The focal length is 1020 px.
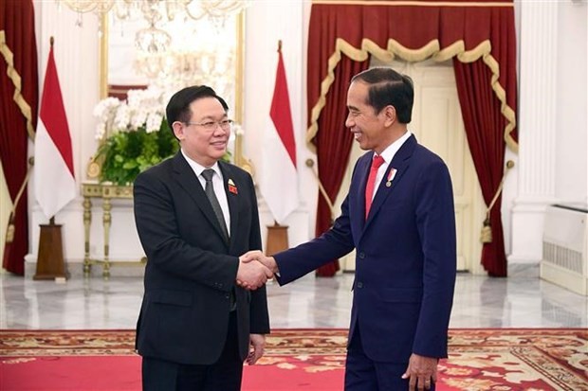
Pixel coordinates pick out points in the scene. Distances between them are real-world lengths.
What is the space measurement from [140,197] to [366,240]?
829mm

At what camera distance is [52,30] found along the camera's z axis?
1068 centimetres

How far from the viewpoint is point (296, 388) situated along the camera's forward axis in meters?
5.98

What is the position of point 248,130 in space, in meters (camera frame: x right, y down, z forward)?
(-0.50, -0.71, 10.97)

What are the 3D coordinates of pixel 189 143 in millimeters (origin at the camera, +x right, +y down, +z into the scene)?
(-383, -191, 3723)

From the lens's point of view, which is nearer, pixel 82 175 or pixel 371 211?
pixel 371 211

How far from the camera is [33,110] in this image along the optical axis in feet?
35.4

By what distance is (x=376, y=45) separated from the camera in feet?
36.0

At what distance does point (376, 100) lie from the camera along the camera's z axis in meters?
3.46

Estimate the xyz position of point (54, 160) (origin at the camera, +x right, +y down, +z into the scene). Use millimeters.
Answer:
(-2442, -358, 10383)

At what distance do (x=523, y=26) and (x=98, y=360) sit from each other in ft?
21.6

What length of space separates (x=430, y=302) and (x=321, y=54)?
25.7 feet

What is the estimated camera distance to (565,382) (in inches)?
245

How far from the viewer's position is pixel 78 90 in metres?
10.7

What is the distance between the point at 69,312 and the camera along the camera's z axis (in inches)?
339

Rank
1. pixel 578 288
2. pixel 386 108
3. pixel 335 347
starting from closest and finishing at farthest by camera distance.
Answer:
1. pixel 386 108
2. pixel 335 347
3. pixel 578 288

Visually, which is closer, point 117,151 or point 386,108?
point 386,108

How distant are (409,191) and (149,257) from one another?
95 centimetres

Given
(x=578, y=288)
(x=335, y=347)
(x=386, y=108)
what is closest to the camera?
(x=386, y=108)

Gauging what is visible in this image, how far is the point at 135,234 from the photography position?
35.3ft

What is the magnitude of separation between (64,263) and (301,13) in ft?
12.0

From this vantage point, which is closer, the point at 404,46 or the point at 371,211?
the point at 371,211

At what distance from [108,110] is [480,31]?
13.4ft
